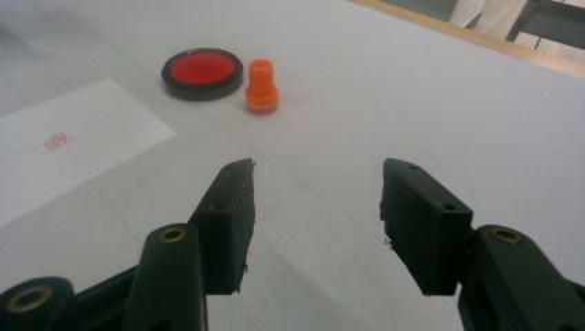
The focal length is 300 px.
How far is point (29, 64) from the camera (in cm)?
27.6
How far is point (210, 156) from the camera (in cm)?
20.6
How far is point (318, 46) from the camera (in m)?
0.325
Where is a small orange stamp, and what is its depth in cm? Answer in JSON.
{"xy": [262, 87], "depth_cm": 22.6}
